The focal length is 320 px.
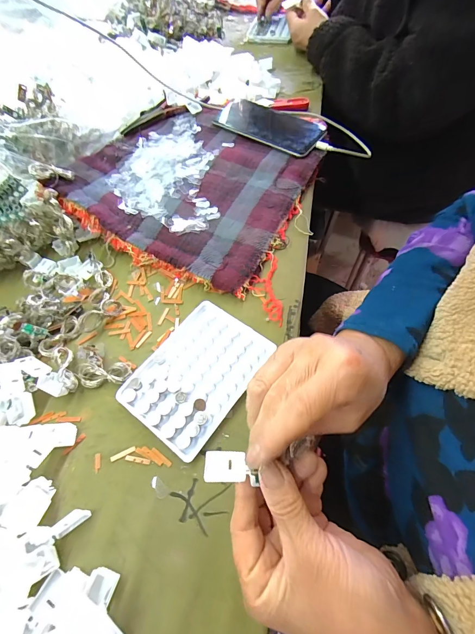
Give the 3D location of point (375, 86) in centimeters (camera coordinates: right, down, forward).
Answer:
(21.6, -36.0, 49.6)

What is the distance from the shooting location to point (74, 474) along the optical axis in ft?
0.869

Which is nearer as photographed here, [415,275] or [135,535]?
[135,535]

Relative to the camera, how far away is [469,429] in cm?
21.2

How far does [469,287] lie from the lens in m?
0.227

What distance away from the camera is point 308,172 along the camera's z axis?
42.5cm

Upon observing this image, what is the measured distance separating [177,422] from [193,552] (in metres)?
0.093

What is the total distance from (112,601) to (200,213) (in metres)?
0.370

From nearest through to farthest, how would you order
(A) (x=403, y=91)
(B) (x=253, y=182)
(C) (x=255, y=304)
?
(C) (x=255, y=304)
(B) (x=253, y=182)
(A) (x=403, y=91)

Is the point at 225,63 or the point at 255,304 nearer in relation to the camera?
the point at 255,304

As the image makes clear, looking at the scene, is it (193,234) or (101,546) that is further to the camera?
(193,234)

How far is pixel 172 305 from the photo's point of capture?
0.346 m

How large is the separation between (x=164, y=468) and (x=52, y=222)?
32.3cm

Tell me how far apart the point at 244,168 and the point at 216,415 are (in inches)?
12.95

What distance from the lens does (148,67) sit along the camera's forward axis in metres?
0.617

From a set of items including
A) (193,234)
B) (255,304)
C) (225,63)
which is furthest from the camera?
(225,63)

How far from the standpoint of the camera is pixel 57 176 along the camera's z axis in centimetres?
38.4

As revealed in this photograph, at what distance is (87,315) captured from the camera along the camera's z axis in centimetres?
32.3

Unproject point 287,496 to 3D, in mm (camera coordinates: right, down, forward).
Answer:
(31, 110, 195)

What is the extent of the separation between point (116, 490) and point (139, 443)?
0.038 meters

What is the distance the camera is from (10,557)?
0.226 meters

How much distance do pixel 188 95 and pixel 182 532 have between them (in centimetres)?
58.1

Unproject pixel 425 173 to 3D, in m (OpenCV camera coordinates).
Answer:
(0.382, -0.291, 0.646)
